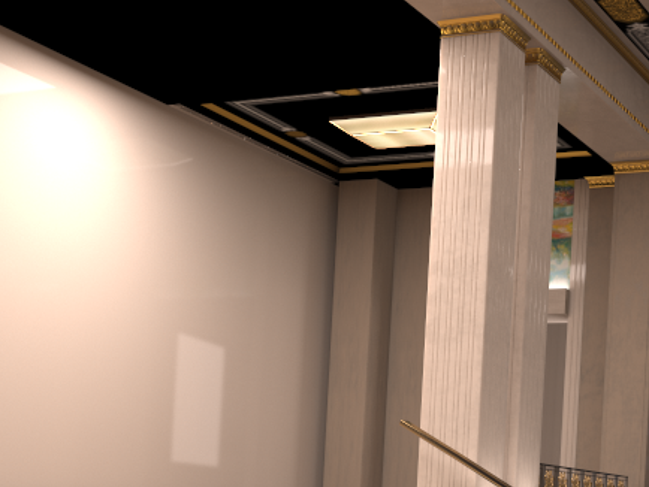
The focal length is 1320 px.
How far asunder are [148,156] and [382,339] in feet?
17.4

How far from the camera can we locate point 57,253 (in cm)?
1683

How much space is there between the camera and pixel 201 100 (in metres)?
18.5

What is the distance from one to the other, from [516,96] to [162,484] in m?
7.31

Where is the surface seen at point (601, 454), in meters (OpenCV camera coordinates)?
(4.03, 3.02, 18.85)

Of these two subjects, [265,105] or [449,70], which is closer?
[449,70]

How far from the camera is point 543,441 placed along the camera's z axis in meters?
27.9

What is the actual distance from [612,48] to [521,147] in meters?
2.81

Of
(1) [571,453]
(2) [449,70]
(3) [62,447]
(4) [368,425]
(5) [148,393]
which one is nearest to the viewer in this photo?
(2) [449,70]

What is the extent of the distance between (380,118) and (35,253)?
17.0 ft

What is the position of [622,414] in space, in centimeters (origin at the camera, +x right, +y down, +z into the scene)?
(432, 242, 1881)

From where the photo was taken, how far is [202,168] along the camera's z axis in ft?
63.8

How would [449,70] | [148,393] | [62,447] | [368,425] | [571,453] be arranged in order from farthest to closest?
[368,425]
[571,453]
[148,393]
[62,447]
[449,70]

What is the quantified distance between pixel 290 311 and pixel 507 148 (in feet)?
23.9

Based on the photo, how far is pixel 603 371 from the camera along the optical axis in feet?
65.1

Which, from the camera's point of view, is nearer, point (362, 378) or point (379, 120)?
point (379, 120)

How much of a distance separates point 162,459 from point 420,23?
276 inches

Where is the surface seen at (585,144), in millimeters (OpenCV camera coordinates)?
(3678, -1411, 18906)

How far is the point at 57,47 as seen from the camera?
16943mm

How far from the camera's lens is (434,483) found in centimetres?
1387

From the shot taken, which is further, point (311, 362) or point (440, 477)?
point (311, 362)

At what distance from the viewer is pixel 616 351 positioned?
1907 cm

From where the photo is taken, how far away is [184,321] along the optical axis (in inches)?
742
